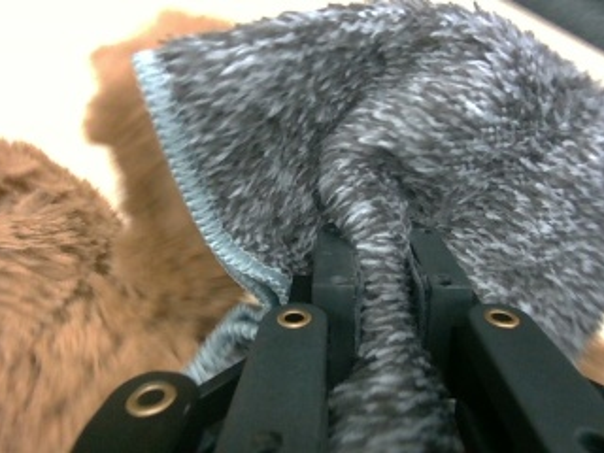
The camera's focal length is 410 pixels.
**Question:** What depth would a depth sensor at the camera report for the surface at (450, 304)?
**Answer:** ~7.1 cm

**Question:** Looking at this photo, what's the depth of the surface at (442, 297)?
**Answer:** ~7.1 cm

**Question:** What's the camera's distance to the surface at (444, 304)?
**Answer:** ~7.1 cm

